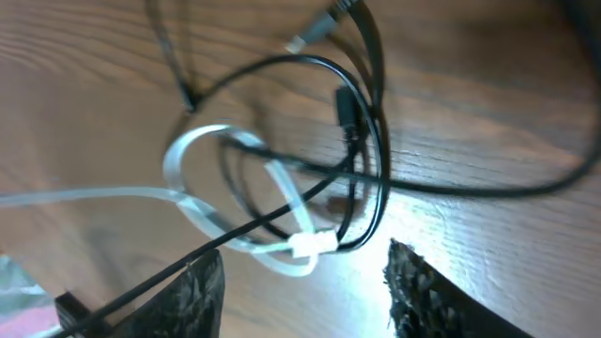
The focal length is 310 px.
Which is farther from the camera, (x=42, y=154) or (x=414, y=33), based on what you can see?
(x=42, y=154)

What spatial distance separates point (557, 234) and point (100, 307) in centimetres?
57.8

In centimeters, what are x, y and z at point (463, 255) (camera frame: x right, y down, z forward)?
(8.9, 4.7, 16.3)

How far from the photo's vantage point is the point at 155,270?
346mm

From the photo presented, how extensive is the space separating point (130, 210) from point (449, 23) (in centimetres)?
34.7

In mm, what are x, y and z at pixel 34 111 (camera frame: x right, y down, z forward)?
(-359, -77, 412)

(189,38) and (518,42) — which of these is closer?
(518,42)

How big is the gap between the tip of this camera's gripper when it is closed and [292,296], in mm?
159

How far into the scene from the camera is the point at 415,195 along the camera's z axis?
16.8cm

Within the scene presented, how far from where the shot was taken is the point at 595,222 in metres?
0.13

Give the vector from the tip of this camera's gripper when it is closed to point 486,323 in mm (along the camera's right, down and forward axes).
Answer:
(36, -6, -38)

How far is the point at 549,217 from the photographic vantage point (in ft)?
0.46

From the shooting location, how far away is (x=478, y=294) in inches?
6.45

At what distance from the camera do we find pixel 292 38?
184mm

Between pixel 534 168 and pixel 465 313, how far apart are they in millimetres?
109

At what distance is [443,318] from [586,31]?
0.416 feet

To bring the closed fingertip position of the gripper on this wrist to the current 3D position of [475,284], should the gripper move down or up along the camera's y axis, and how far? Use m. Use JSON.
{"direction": "down", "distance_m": 0.028}

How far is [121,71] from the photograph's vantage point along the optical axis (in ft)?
0.93

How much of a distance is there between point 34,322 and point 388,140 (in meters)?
1.16

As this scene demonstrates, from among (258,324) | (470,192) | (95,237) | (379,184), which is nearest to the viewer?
(470,192)

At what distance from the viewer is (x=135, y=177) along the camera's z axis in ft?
1.04

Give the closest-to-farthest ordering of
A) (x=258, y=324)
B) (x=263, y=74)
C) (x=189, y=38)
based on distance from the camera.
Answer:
(x=263, y=74) < (x=189, y=38) < (x=258, y=324)

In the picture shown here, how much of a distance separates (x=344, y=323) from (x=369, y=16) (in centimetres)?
20.1

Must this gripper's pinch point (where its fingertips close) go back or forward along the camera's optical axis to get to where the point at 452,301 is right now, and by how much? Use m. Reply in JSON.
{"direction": "back", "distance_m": 0.028}

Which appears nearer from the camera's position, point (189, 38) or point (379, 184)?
point (379, 184)

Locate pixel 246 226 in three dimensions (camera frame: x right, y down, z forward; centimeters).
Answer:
(-4.1, 4.7, 24.4)

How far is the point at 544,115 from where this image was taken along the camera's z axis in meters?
0.13
